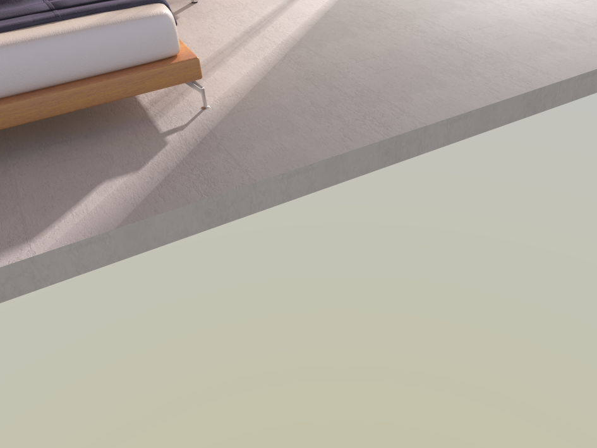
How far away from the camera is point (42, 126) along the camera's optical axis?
10.5 ft

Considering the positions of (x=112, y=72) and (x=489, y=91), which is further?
(x=489, y=91)

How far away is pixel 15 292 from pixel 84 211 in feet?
1.45

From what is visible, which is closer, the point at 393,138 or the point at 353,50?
the point at 393,138

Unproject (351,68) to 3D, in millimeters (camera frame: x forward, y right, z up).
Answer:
(3598, 342, 1001)

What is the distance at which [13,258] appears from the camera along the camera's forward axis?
2319 millimetres

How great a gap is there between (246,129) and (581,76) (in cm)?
206

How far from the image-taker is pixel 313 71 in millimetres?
3593

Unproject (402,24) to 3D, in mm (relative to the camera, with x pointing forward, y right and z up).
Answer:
(4169, 779, 1492)

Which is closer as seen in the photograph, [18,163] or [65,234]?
[65,234]

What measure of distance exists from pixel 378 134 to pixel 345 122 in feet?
0.71

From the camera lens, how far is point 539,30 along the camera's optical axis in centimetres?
393

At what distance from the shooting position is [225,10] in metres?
4.65

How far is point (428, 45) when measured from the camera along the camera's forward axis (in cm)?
382

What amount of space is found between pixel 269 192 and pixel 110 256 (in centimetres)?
79

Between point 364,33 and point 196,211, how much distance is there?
221cm

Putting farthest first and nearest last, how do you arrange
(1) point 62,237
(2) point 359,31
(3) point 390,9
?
(3) point 390,9
(2) point 359,31
(1) point 62,237

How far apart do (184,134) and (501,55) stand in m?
2.11

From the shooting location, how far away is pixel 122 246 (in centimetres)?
249

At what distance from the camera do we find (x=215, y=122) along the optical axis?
3129 mm

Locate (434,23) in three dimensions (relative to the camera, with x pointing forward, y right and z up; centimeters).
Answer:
(415, 101, 150)

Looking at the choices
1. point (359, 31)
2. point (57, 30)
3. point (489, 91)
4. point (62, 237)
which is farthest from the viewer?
point (359, 31)

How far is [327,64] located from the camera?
367cm
